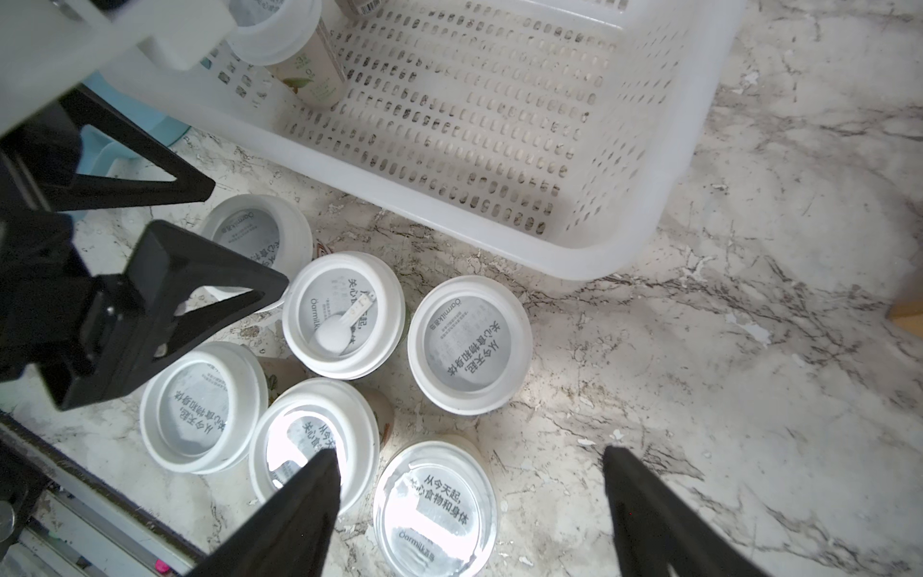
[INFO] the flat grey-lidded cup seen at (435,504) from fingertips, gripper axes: left: 0.7in, down: 3.7in, forward: 1.9in
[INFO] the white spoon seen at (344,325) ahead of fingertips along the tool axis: 3.8in
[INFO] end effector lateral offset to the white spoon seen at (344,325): left: 2.8in
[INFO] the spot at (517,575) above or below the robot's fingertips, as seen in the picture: below
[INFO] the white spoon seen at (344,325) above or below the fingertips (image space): above
